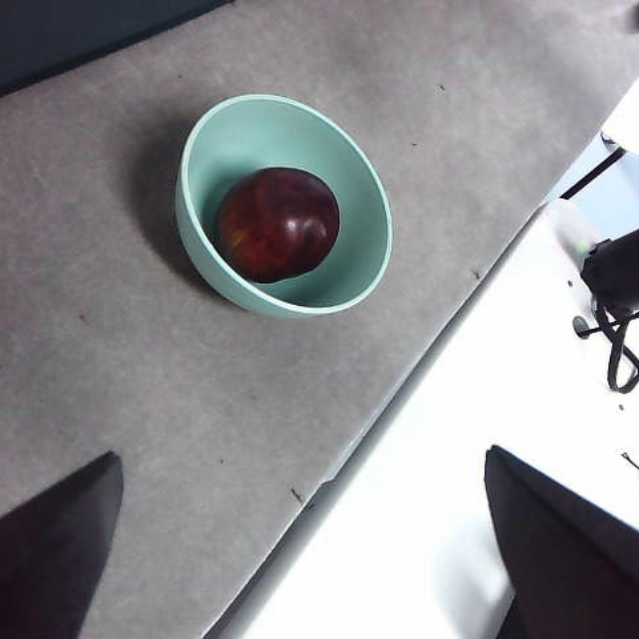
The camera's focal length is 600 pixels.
Q: if the gripper shifts left, is it moving away from the bowl at [249, 133]? Reply YES or NO.
A: NO
Q: Compared with the apple, is the gripper farther left? Reply YES or NO.
A: NO
